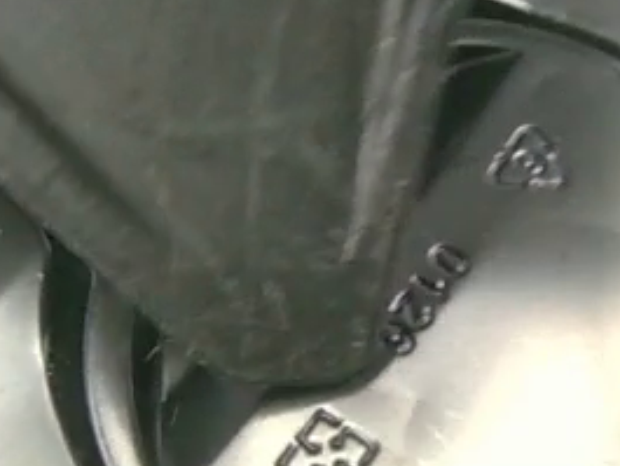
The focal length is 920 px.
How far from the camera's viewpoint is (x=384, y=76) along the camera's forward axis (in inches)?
2.38

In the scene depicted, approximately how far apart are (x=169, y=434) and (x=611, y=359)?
1.47 inches

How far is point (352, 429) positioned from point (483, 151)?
2.8 cm

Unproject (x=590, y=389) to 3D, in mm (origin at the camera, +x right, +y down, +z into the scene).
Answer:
(23, 13, 72)

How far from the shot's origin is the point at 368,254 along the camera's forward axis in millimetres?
68

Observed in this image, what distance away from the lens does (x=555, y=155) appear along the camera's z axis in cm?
8.1

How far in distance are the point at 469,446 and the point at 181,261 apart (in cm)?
2.7

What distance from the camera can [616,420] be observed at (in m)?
0.070

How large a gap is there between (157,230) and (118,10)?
0.015m

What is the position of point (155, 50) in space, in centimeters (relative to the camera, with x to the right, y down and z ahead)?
(-0.9, -1.1, 5.7)

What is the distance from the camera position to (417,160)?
65 millimetres

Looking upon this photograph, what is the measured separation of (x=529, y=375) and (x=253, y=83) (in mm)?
33

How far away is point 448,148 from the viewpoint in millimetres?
84

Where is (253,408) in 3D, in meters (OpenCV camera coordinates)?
(-0.004, 0.015, 0.078)

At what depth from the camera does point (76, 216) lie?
62mm

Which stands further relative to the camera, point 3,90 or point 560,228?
point 560,228

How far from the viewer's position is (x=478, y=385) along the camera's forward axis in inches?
2.93

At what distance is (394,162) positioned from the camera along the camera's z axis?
0.064 metres
